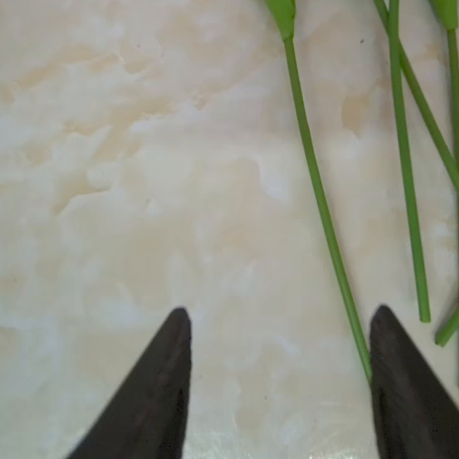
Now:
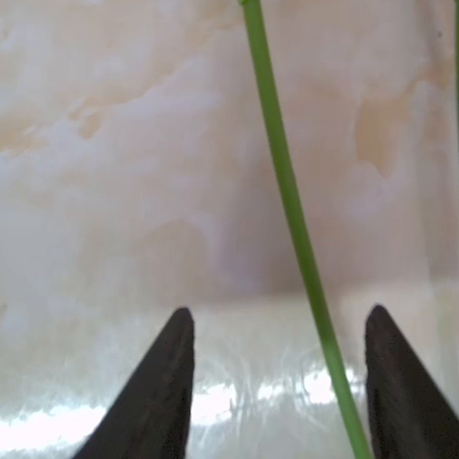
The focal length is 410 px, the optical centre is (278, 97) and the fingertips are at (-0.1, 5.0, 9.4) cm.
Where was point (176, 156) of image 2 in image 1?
[245, 121]
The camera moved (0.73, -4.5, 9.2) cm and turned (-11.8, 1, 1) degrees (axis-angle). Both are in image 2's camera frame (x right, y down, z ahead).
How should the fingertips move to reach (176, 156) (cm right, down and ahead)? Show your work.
Match in image 1: (245, 121)
Lens distortion: small
Corrected for the turn = (245, 121) rotated by (11.8, -1, -1) degrees = (237, 37)
Parallax in y = 37 − 156 = -119 px
Pixels from centre = 37 − 97 = -60 px
Depth = (focal length × move down − pixels from centre × move ahead) ÷ parallax = (410 × (-4.5) − (-60) × 9.2) ÷ (-119) = (-1845 − (-552)) ÷ (-119) = -1293 ÷ (-119) = 10.9 cm
Right of the camera ≈ -2.7 cm
Down from the camera ≈ 1.4 cm
Offset = (right, down, depth) − fingertips = (-2.7, 1.4, 10.9) − (-0.1, 5.0, 9.4) = (-2.6, -3.6, 1.5) cm
Between the fingers? no
